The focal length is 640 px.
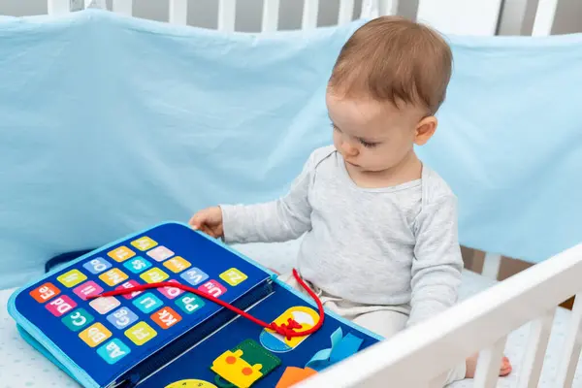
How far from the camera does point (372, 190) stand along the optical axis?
2.57 feet

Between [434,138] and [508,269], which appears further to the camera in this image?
[508,269]

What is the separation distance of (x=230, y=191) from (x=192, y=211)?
8cm

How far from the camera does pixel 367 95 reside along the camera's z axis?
0.68 metres

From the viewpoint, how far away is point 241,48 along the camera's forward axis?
1002 mm

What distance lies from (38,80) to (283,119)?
41cm

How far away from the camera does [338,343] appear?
0.73m

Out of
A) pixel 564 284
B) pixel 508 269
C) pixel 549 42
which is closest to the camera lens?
pixel 564 284

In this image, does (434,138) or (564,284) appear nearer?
(564,284)

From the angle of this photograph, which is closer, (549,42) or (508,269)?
(549,42)

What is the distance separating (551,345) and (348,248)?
32cm

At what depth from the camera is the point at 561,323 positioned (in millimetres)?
916

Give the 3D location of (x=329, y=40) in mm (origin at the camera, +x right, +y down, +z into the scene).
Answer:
(65, -262, 1094)

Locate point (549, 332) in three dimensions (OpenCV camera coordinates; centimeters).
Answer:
(19, 10, 47)

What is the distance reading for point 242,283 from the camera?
2.63 ft

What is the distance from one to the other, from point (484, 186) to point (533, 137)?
11cm

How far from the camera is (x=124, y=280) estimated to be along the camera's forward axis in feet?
2.59

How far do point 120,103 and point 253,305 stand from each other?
0.36 m

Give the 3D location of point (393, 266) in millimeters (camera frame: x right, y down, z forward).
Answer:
(126, 89, 792)

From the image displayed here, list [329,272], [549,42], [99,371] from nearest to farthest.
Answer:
[99,371], [329,272], [549,42]

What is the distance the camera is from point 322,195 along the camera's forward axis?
2.70ft

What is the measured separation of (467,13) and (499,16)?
0.06 m

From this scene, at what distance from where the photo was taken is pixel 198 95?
100 cm
